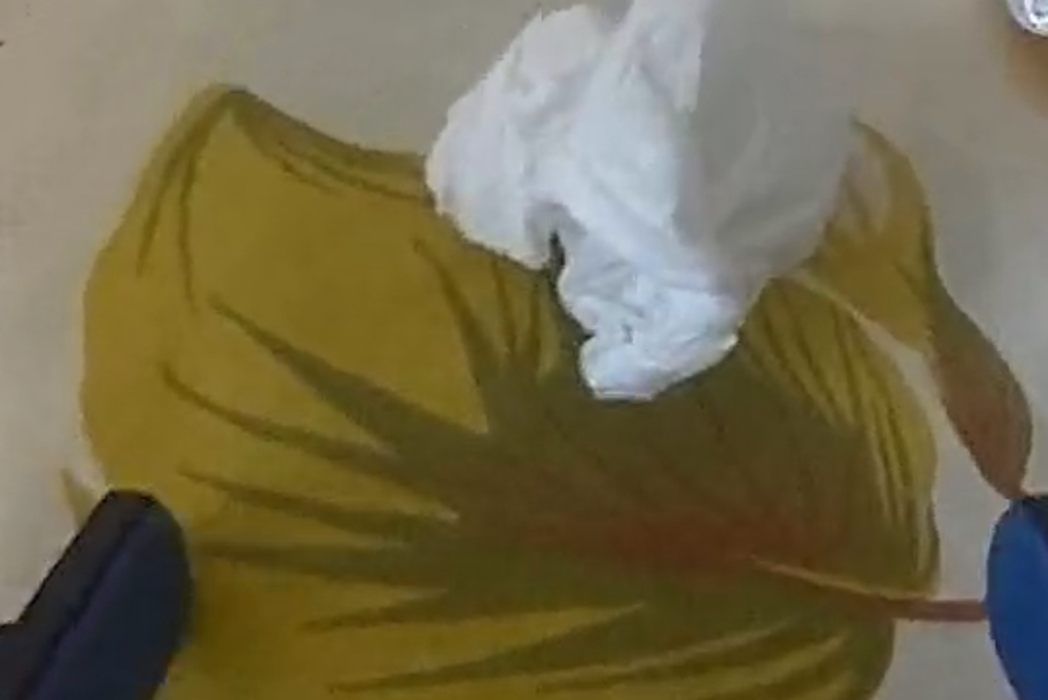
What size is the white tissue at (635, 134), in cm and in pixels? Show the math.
Real span ≈ 3.8 cm
Opposite edges: (539, 18), (762, 287)
Apparent span = √((762 − 539)² + (287 − 18)²) = 349 px
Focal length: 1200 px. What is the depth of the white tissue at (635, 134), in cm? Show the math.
Depth = focal length × real span / apparent span = 1200 × 3.8 / 349 = 13.1 cm
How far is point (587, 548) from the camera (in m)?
0.128
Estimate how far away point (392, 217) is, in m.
0.145
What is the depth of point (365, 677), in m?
0.115
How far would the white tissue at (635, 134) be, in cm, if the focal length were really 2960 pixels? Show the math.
Depth = focal length × real span / apparent span = 2960 × 3.8 / 349 = 32.2 cm
